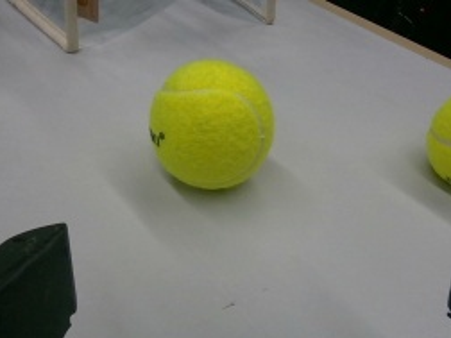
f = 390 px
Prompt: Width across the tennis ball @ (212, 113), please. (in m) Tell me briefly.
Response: Edge to edge, the tennis ball @ (212, 113) spans 0.060 m.

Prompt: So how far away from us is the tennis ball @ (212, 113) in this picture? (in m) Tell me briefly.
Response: From the viewpoint of this photo, the tennis ball @ (212, 113) is 0.177 m away.

